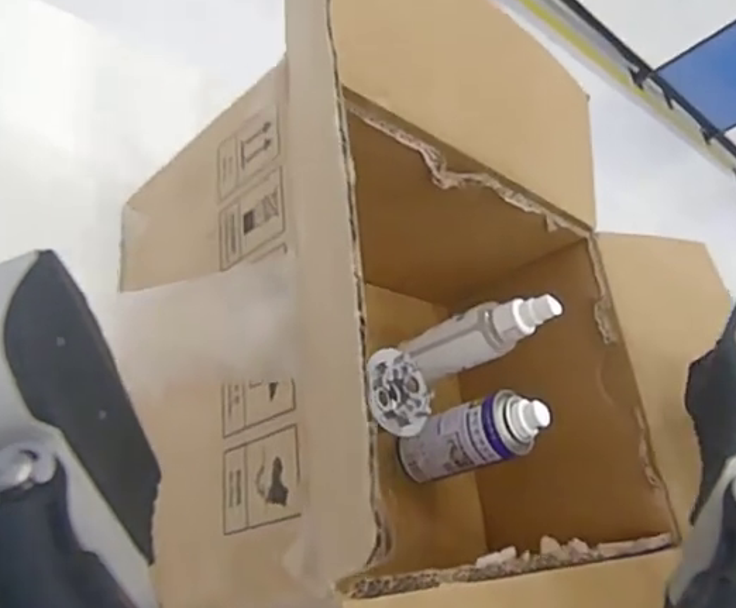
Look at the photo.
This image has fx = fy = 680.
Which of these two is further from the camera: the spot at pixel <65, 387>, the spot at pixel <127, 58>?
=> spot at pixel <127, 58>
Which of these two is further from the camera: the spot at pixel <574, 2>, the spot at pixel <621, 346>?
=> spot at pixel <574, 2>
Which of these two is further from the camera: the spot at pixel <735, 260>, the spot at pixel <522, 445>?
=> spot at pixel <735, 260>
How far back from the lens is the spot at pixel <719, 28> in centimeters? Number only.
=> 349.3
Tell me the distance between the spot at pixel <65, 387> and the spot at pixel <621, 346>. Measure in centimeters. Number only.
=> 45.9
